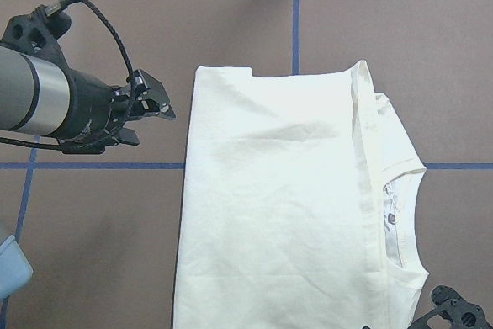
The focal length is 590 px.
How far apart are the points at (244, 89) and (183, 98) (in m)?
0.101
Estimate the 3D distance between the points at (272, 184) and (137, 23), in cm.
38.0
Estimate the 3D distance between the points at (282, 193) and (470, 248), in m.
0.287
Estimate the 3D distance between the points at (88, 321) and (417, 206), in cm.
49.8
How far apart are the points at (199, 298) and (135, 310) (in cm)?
9.7
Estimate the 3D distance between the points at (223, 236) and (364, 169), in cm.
23.2
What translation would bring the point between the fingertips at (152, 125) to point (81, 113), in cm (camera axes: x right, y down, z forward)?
-2.8, 1.9, -16.6
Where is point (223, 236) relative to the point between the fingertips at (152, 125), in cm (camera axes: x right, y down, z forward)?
8.0, 14.4, 8.0
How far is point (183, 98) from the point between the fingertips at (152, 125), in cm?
18.9
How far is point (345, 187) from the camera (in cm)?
88.4
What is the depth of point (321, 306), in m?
0.814
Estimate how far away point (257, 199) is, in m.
0.867
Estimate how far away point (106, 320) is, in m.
0.815
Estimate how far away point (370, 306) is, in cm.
81.7
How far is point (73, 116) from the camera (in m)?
0.602
